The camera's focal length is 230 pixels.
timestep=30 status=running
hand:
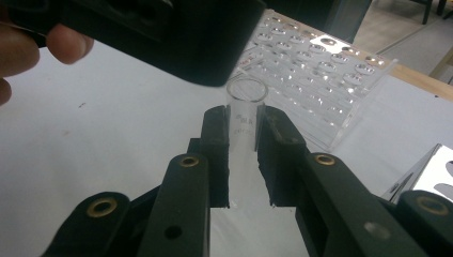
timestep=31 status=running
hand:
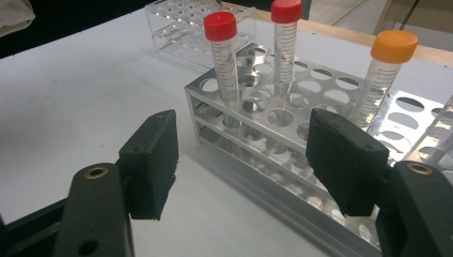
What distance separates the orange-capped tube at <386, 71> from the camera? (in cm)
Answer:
From the lens, the orange-capped tube at <386, 71> is about 14.0 cm away.
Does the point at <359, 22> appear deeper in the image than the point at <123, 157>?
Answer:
yes
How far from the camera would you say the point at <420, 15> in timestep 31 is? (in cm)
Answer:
The range from the camera to the point at <420, 15> in timestep 31 is 116.8 cm.
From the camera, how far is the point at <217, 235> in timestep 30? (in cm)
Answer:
The range from the camera to the point at <217, 235> in timestep 30 is 16.6 cm.
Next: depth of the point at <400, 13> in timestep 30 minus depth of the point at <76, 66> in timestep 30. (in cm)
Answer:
Behind the point at <76, 66> in timestep 30, at a greater camera distance, sits the point at <400, 13> in timestep 30, by 248.4 cm.
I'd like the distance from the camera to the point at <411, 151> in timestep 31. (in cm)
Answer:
The depth at the point at <411, 151> in timestep 31 is 14.2 cm.
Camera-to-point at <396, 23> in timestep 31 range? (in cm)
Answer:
The photo places the point at <396, 23> in timestep 31 at a depth of 126.1 cm.
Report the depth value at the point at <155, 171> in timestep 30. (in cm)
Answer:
From where the picture was taken, the point at <155, 171> in timestep 30 is about 20.0 cm away.
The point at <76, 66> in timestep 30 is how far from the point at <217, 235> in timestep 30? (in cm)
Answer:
Measured in 3D, the distance from the point at <217, 235> in timestep 30 to the point at <76, 66> in timestep 30 is 28.3 cm.
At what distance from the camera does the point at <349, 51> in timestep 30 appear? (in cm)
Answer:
Relative to the camera, the point at <349, 51> in timestep 30 sits at a depth of 23.0 cm.
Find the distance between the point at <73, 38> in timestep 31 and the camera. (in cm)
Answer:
In camera coordinates, the point at <73, 38> in timestep 31 has a depth of 46.2 cm.
